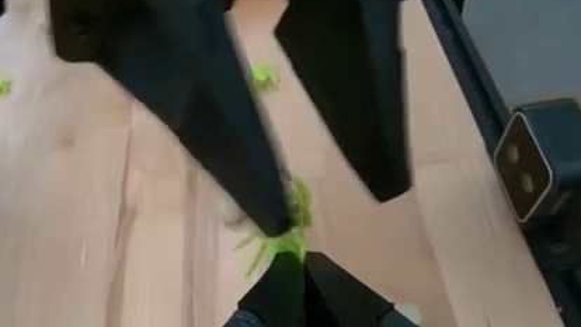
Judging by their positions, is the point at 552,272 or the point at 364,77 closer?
the point at 364,77

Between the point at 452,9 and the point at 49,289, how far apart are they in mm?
340

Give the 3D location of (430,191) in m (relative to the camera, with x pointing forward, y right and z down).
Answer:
(0.263, 0.078, 0.016)

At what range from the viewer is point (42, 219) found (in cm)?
30.6

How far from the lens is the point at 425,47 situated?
1.091ft

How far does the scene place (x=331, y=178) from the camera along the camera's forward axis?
11.04 inches

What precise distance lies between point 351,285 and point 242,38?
326 millimetres

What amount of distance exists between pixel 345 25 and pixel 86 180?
0.859 ft

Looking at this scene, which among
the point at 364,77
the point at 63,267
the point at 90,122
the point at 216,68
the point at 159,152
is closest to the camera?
the point at 216,68

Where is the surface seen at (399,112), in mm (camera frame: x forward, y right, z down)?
(114, 26, -12)

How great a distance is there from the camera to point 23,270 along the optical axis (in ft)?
0.93

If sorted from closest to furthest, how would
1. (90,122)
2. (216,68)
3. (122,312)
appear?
(216,68)
(122,312)
(90,122)

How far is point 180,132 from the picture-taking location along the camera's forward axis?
0.10 m

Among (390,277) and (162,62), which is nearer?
(162,62)

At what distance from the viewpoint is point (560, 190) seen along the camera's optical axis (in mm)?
200

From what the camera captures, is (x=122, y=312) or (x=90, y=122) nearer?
(x=122, y=312)

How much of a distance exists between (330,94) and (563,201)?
0.449 feet

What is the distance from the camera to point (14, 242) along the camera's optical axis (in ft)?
0.98

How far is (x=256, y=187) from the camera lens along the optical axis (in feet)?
0.31

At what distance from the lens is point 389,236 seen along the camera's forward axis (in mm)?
250

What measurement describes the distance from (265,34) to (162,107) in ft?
0.94

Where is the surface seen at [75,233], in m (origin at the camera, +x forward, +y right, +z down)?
(0.292, -0.145, 0.047)
